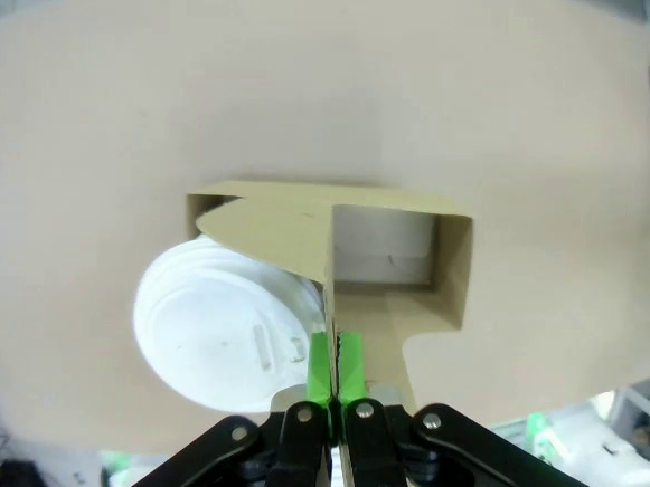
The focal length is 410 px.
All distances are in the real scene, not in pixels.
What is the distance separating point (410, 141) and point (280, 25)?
0.187 meters

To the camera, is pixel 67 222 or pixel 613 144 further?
pixel 613 144

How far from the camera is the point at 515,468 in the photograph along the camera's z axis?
0.241ft

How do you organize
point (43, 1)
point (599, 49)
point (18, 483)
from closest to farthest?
point (43, 1), point (599, 49), point (18, 483)

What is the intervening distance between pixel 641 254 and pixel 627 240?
4.6 centimetres

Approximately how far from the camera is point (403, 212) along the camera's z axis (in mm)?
436

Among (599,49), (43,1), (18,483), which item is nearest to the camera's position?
(43,1)

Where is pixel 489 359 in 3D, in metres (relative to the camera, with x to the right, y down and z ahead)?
(0.214, 0.150, 0.485)

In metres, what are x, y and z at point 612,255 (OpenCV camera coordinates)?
(0.408, 0.014, 0.475)

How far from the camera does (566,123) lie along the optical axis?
0.432 m

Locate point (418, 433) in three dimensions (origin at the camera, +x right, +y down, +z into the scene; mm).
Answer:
(23, 47, 91)

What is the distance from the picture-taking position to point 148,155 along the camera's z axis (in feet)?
1.309

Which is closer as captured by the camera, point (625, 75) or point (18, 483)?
point (625, 75)

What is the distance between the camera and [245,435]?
0.309 feet

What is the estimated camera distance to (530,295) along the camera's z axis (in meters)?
0.472

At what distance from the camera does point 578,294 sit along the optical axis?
48.1cm

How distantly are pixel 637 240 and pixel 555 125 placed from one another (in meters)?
0.230

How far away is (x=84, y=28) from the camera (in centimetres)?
36.0

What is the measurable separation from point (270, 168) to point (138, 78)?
17.9cm

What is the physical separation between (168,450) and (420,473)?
496mm

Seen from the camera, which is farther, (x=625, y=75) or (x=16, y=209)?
(x=625, y=75)

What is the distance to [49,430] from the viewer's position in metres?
0.449

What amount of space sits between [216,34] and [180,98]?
7.9 centimetres
